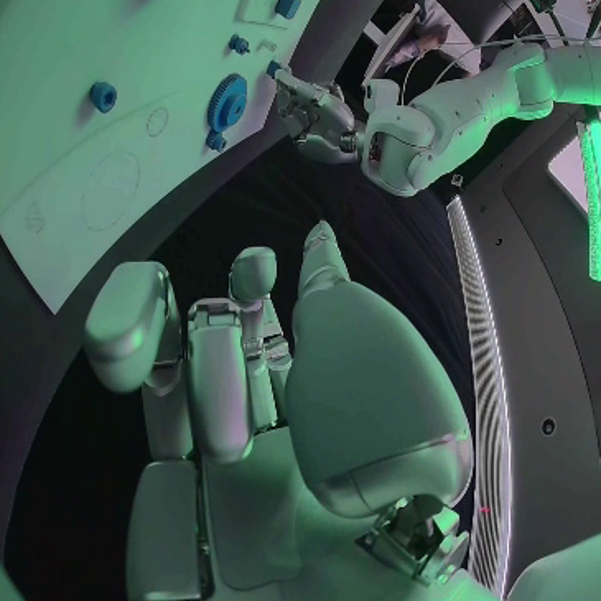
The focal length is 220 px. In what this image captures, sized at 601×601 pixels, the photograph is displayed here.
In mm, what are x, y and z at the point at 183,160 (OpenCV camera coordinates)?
(-137, -129, 219)

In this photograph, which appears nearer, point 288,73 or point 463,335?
point 288,73

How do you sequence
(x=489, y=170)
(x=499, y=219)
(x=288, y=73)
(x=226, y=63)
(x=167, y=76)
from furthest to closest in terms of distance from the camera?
(x=489, y=170), (x=499, y=219), (x=288, y=73), (x=226, y=63), (x=167, y=76)

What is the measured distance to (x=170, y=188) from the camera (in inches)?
8.96

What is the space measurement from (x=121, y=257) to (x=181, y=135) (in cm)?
13.2

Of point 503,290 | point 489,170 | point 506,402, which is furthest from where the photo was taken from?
point 489,170

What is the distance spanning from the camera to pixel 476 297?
1.528m

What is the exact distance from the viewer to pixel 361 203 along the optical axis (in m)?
1.350

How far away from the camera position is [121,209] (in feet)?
0.541

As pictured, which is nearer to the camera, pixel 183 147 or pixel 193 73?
pixel 193 73

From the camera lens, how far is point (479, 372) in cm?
121.0

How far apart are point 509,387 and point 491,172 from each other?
219.7 cm

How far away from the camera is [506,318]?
1.190m

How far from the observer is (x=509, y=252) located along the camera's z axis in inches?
53.43

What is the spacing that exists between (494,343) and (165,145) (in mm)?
1874

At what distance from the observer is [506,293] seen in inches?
49.64

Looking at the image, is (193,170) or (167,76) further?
(193,170)

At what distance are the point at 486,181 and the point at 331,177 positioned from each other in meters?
2.212

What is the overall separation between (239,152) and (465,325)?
186.6 centimetres

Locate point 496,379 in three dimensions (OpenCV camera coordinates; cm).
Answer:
(128.7, 43.2, 107.8)

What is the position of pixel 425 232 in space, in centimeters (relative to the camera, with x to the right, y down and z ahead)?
(109.3, -47.5, 171.6)

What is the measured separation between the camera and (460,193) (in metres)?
2.246

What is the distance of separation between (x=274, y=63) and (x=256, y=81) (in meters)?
0.032
